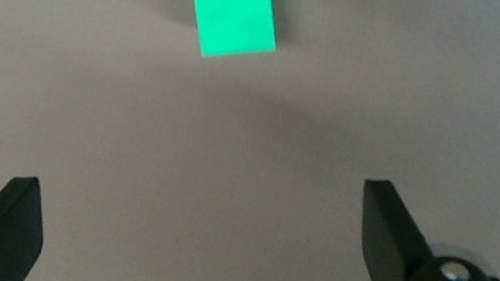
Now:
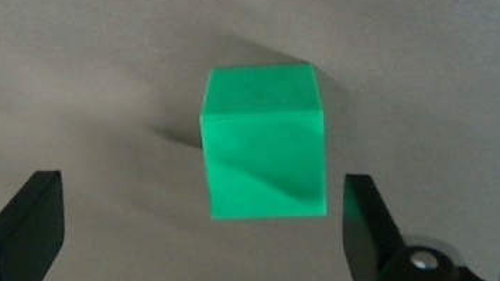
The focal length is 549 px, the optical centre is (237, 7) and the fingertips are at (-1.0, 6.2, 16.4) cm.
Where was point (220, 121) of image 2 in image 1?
out of view
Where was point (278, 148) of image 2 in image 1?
[245, 7]
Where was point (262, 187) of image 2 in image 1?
[232, 30]
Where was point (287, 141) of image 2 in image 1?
[248, 0]
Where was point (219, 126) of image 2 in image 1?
out of view
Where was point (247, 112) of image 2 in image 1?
out of view
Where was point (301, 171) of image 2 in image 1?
[257, 19]
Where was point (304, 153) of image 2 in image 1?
[259, 7]
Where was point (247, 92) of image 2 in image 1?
out of view
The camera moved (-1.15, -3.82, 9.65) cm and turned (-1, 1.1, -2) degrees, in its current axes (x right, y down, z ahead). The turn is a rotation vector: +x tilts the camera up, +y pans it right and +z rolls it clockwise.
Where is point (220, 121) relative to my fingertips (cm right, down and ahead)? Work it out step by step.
Same point in image 1: out of view, so can't triangulate
Depth: about 14.7 cm
Right of the camera = (x - centre x) * depth / focal length = (220 - 237) * 14.7 / 549 = -0.5 cm
Down from the camera = (y - centre y) * depth / focal length = (121 - 7) * 14.7 / 549 = 3.1 cm
Offset = (right, down, depth) - fingertips = (-0.5, 3.1, 14.7) - (-1.0, 6.2, 16.4) = (0.5, -3.1, -1.7) cm
Between the fingers? no
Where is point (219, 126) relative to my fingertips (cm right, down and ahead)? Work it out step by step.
Same point in image 1: out of view, so can't triangulate
Depth: about 14.7 cm
Right of the camera = (x - centre x) * depth / focal length = (219 - 237) * 14.7 / 549 = -0.5 cm
Down from the camera = (y - centre y) * depth / focal length = (126 - 7) * 14.7 / 549 = 3.2 cm
Offset = (right, down, depth) - fingertips = (-0.5, 3.2, 14.7) - (-1.0, 6.2, 16.4) = (0.5, -3.0, -1.7) cm
Between the fingers? no
